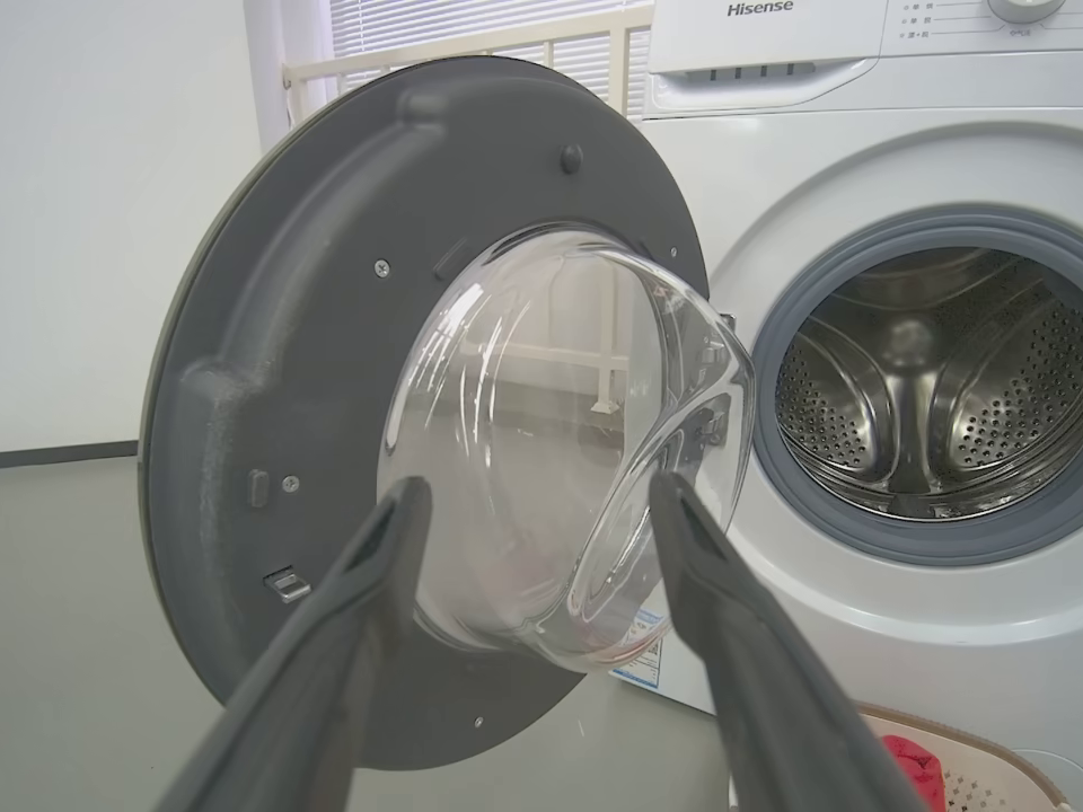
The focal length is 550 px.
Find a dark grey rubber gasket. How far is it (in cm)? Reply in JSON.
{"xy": [980, 539], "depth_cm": 52.6}
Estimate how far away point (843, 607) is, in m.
0.605
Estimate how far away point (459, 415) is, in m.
0.280
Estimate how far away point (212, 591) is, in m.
0.224
